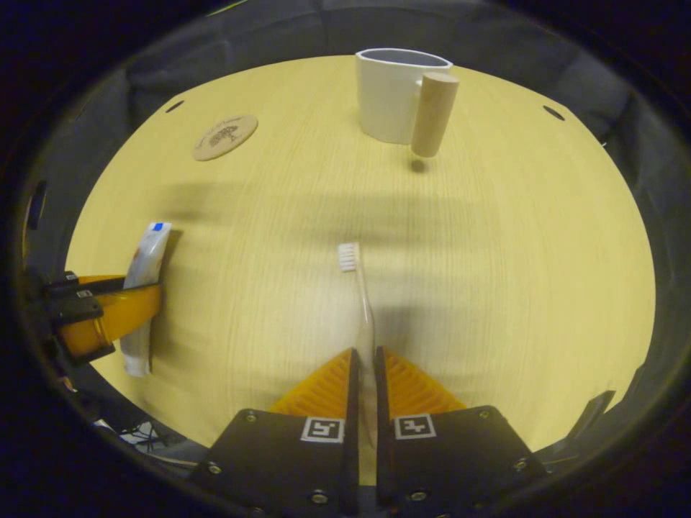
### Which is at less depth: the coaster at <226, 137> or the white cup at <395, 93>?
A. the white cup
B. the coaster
A. the white cup

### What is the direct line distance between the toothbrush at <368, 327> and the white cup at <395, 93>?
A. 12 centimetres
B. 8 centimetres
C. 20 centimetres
C. 20 centimetres

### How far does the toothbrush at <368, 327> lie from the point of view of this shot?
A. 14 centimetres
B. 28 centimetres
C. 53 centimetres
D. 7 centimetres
A. 14 centimetres

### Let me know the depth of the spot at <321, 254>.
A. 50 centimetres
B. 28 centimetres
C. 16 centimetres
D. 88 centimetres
C. 16 centimetres

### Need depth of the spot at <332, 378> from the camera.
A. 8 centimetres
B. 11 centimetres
B. 11 centimetres

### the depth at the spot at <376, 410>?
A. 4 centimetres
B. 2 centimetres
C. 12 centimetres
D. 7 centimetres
C. 12 centimetres

